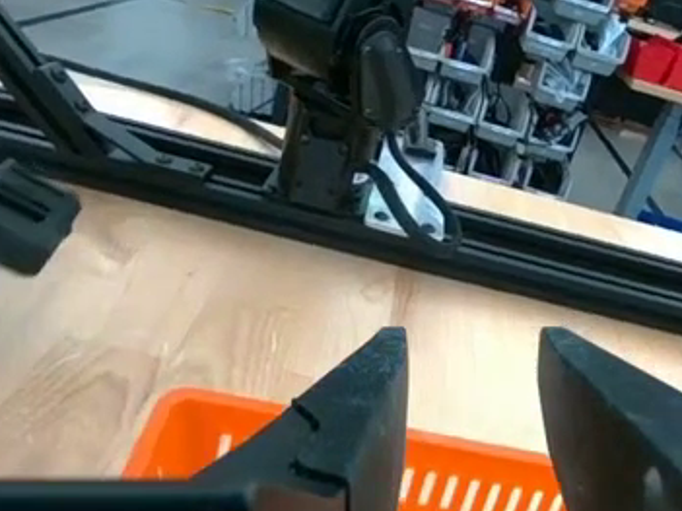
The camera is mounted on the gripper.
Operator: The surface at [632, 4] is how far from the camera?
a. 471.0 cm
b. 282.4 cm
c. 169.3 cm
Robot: c. 169.3 cm
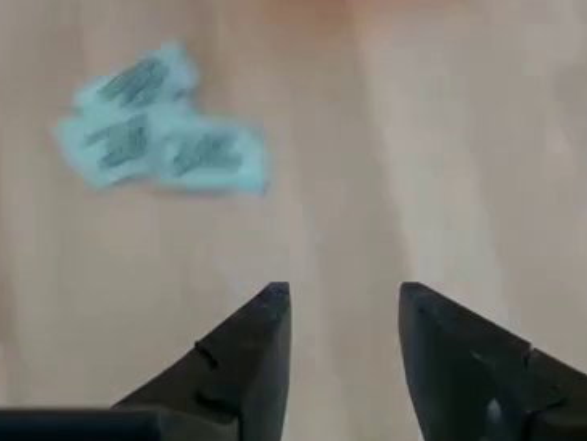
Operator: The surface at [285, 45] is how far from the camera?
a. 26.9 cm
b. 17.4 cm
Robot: a. 26.9 cm
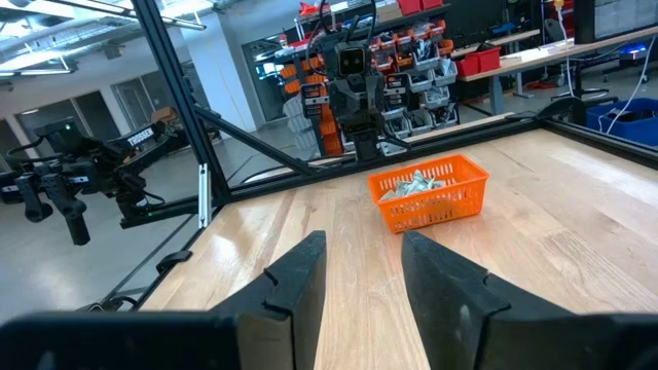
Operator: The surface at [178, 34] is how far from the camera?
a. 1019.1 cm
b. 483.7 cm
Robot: b. 483.7 cm
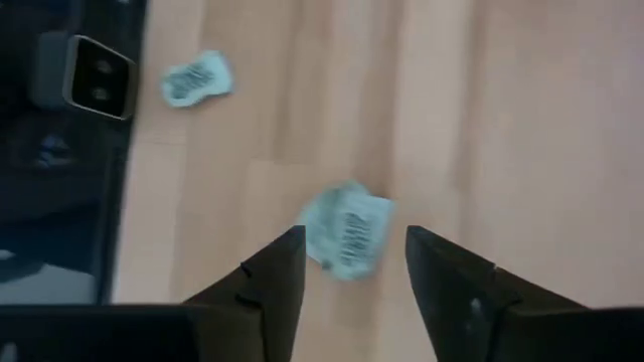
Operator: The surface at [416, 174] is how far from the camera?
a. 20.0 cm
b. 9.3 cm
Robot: a. 20.0 cm
